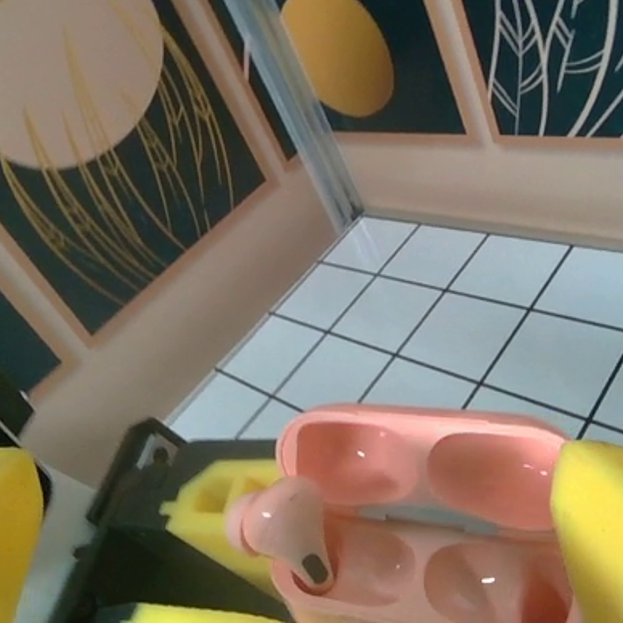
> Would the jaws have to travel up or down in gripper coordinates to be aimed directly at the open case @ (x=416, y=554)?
down
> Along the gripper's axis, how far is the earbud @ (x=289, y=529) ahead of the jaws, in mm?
around 14 mm
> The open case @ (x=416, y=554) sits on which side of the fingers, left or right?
right
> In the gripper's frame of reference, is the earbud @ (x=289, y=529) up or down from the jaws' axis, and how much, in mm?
down by 28 mm
